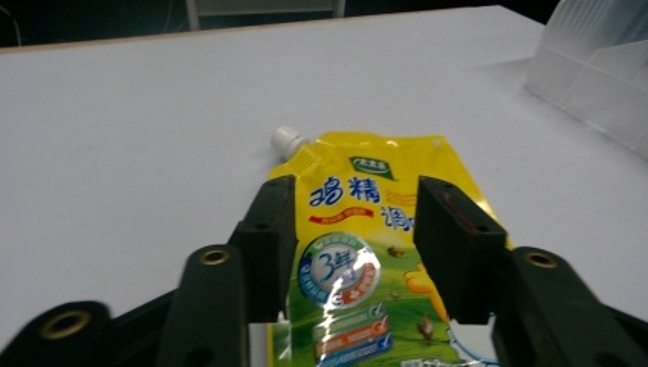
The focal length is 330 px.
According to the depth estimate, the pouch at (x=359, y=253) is 17.8 centimeters from the camera.
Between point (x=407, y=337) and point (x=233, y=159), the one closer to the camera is point (x=407, y=337).
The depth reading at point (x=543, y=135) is 32.3 centimeters.
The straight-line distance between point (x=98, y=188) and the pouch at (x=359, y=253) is 17.8 centimeters.
